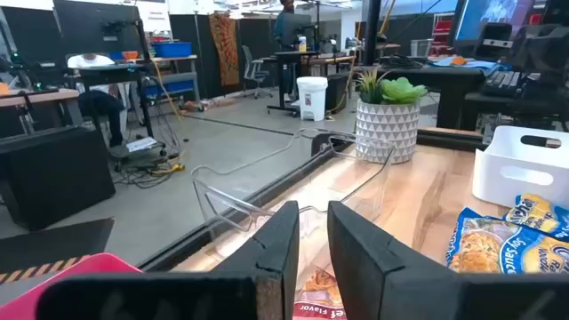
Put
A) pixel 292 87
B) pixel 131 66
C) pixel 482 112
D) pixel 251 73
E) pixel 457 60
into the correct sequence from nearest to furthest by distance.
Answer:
pixel 482 112, pixel 457 60, pixel 131 66, pixel 292 87, pixel 251 73

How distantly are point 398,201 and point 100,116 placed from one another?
10.768ft

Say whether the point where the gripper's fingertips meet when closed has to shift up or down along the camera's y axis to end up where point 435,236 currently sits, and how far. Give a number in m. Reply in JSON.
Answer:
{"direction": "down", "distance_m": 0.078}

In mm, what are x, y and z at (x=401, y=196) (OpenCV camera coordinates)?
(192, 56, 482)

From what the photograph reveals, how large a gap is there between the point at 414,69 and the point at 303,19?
3.80m

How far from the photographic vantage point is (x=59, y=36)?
2.38m

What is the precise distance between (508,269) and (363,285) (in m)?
0.29

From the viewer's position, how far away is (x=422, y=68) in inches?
41.39

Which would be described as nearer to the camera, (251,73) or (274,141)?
(274,141)

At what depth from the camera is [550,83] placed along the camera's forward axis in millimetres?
533

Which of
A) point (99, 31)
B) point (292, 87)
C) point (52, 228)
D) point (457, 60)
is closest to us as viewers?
point (457, 60)

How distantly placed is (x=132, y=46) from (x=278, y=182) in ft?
9.62

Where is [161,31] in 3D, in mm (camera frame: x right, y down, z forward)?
(-1955, -2044, 4449)

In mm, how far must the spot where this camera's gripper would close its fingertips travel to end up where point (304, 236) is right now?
296

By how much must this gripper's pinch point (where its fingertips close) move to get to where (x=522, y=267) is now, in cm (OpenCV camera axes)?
(21.2, 7.9, 15.9)

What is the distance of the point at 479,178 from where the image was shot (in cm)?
44.9

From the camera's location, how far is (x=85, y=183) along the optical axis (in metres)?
2.18

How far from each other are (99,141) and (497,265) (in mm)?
2558

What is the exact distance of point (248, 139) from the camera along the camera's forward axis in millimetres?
3638

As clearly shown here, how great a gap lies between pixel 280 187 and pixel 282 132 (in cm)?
331.1

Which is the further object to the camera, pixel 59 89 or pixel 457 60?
pixel 59 89

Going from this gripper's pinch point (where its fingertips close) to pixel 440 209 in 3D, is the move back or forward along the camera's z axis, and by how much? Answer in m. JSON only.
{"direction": "forward", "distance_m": 0.329}

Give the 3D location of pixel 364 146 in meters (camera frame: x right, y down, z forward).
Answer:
(0.169, -0.036, 0.625)

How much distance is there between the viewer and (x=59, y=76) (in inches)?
96.25

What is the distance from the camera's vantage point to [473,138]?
2.235 ft

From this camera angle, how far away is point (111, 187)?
2367 millimetres

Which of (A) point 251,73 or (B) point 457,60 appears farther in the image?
(A) point 251,73
